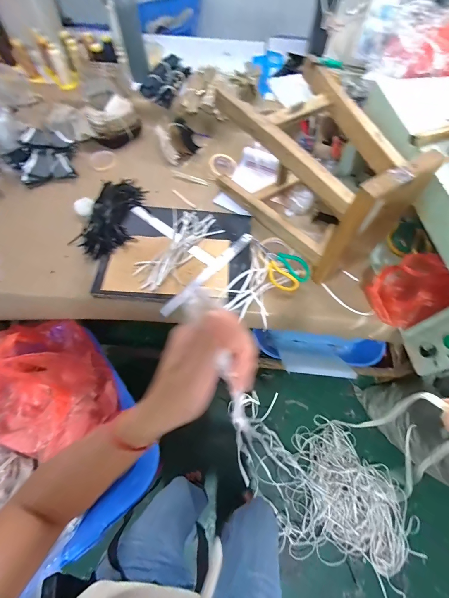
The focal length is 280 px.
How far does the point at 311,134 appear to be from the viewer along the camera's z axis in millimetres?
912

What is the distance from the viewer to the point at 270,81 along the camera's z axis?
3.343 ft

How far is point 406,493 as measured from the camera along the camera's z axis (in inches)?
43.80

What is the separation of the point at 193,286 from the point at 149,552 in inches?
20.79

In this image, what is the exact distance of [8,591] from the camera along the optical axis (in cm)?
22.9

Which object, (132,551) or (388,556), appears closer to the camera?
(132,551)

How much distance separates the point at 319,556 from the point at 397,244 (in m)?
1.147

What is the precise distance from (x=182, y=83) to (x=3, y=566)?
122.8cm

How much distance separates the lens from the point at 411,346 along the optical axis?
660 mm

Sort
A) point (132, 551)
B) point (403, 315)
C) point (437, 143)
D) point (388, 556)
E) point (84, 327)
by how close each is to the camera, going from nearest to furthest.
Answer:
1. point (132, 551)
2. point (437, 143)
3. point (403, 315)
4. point (84, 327)
5. point (388, 556)

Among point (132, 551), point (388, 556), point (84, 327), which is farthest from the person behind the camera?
point (388, 556)

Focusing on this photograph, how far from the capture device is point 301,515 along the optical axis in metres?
1.074

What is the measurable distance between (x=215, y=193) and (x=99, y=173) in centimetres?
40.7

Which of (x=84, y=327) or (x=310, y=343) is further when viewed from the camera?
(x=310, y=343)

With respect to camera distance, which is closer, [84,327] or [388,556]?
[84,327]

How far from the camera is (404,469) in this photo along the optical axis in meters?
1.139

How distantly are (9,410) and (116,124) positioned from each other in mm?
918

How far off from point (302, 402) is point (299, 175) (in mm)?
1023

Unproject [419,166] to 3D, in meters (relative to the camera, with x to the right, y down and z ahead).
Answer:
(0.346, -0.236, 0.494)

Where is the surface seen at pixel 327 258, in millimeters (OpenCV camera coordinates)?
(246, -96, 661)

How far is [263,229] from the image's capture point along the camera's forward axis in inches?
32.21

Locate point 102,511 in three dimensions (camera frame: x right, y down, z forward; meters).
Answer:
(-0.323, 0.561, 0.734)

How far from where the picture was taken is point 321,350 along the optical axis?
1.354 meters
